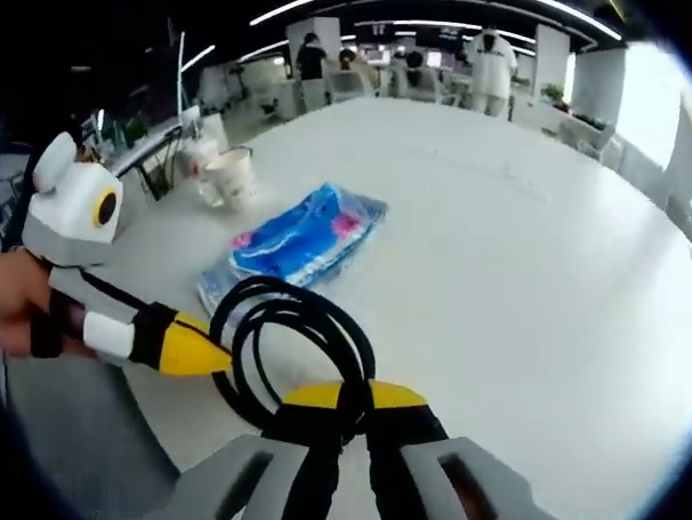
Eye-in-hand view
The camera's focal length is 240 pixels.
Input: Compute the norm of the vector from the surface at (393, 65) to the surface at (370, 398).
[A] 183 cm
[B] 1552 cm
[C] 761 cm
[D] 373 cm
Output: D
Input: Compute the norm of the vector from the surface at (336, 217) to the surface at (361, 181).
[A] 27 cm
[B] 12 cm
Output: B
Input: Compute the norm of the vector from the surface at (165, 297) to the surface at (509, 109).
[A] 324 cm
[B] 201 cm
Output: A
Input: is the surface at (361, 181) nearer to camera compared to the surface at (196, 432)
[A] No
[B] Yes
Output: A
Input: Report the depth value at the surface at (336, 217).
[A] 26 cm
[B] 19 cm
Output: A
